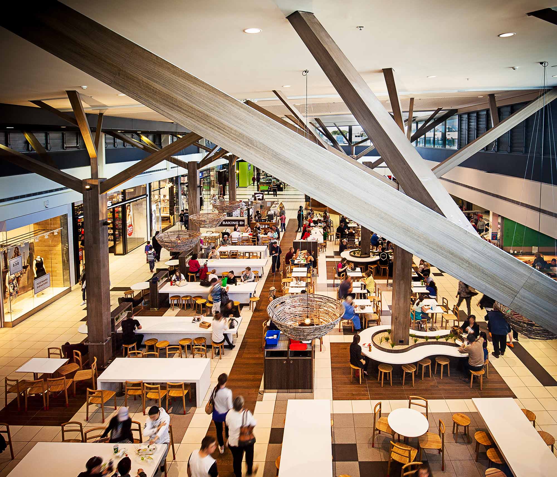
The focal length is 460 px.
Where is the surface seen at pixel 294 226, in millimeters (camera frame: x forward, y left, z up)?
(25391, -880, 643)

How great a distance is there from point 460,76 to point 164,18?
4.57 metres

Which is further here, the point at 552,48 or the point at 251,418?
the point at 251,418

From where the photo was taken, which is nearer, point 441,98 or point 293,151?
point 293,151

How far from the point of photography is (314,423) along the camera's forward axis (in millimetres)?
6281

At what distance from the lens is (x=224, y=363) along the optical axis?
9.53 metres

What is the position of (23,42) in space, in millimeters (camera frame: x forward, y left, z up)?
(3609, 1991, 1529)

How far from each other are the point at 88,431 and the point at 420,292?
883cm

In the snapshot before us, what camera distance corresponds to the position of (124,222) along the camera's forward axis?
62.6 feet

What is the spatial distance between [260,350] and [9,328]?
21.1ft

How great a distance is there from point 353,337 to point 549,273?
4.77m

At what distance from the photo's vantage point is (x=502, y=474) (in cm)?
581

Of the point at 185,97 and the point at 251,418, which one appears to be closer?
the point at 185,97

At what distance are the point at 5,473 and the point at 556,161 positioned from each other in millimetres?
10557

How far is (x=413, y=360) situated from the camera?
28.6 ft

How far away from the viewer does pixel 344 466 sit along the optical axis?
6531 mm

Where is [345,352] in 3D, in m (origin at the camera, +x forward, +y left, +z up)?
(10.02, -1.46, -2.47)

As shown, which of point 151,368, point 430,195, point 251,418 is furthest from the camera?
point 151,368

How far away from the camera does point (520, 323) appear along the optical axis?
15.1ft

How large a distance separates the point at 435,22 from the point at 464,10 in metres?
0.31

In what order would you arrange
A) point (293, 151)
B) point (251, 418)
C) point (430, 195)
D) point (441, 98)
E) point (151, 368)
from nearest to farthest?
point (293, 151), point (430, 195), point (251, 418), point (151, 368), point (441, 98)

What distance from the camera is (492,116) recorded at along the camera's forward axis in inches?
321

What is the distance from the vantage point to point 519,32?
362cm
